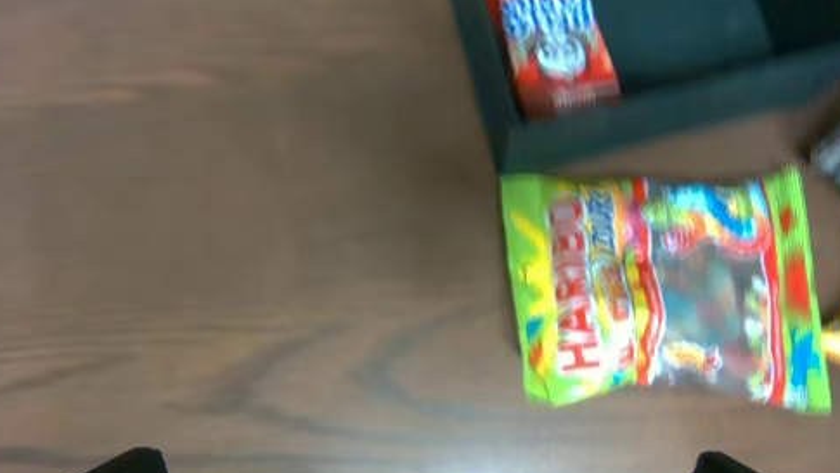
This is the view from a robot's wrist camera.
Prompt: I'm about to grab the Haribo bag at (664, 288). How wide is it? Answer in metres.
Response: Close to 0.118 metres.

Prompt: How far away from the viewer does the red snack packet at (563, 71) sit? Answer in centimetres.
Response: The depth is 31.6 centimetres.

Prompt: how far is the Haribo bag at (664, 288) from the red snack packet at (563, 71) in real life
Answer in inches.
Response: ~5.3 inches

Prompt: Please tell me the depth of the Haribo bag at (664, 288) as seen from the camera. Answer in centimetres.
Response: 31.7 centimetres, roughly.

